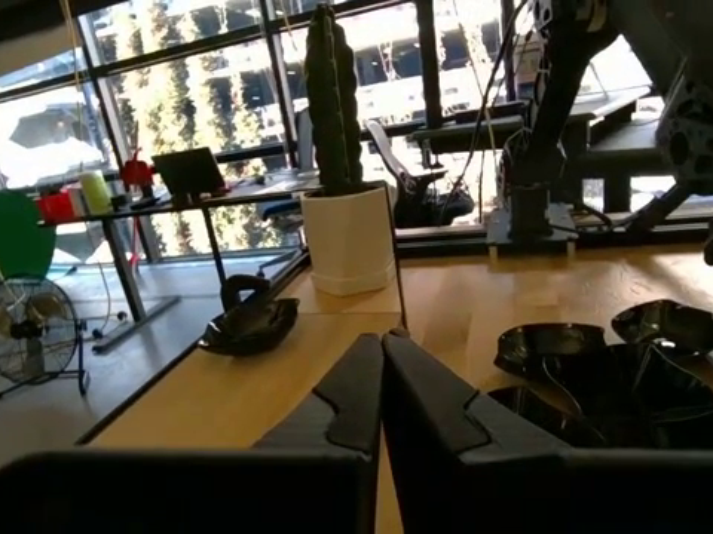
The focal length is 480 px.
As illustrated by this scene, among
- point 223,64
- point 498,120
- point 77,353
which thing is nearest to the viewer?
point 498,120

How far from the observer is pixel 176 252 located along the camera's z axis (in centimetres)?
361.3

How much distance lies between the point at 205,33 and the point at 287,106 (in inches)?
28.54

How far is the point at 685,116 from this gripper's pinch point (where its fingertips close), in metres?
0.272

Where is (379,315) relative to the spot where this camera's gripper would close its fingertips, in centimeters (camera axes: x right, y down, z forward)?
(2.1, 3.8, 47.1)

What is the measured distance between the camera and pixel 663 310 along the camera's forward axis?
46.3cm

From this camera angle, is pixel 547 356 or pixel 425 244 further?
pixel 425 244

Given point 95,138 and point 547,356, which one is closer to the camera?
point 547,356

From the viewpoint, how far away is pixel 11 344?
80.21 inches

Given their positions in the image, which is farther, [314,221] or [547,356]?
[314,221]

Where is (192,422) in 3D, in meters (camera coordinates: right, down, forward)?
(-0.134, 0.126, 0.383)

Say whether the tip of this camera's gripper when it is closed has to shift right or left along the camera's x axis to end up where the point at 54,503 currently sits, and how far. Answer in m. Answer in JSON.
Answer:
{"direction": "left", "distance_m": 0.028}

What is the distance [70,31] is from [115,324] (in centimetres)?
186.0

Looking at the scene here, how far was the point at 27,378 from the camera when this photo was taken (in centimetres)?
201.6

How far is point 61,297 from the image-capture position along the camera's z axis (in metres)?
2.092

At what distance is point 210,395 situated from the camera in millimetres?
417

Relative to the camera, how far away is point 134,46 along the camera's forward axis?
3250 millimetres

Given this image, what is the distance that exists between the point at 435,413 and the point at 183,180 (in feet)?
7.152

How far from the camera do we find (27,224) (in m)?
2.663

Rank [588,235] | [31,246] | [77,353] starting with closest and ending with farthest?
[588,235] → [77,353] → [31,246]

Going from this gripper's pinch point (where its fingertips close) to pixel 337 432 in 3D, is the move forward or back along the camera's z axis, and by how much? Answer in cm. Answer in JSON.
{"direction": "back", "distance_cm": 4.9}

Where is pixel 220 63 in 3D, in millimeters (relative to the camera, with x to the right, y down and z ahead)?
(-917, -1374, 3195)

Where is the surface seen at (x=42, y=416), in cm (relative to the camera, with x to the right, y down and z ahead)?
(-125.8, 59.7, 185.1)

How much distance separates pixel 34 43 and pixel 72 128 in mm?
585

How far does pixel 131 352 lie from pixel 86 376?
230mm

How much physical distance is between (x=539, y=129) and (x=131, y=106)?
11.480ft

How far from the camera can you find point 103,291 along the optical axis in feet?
9.821
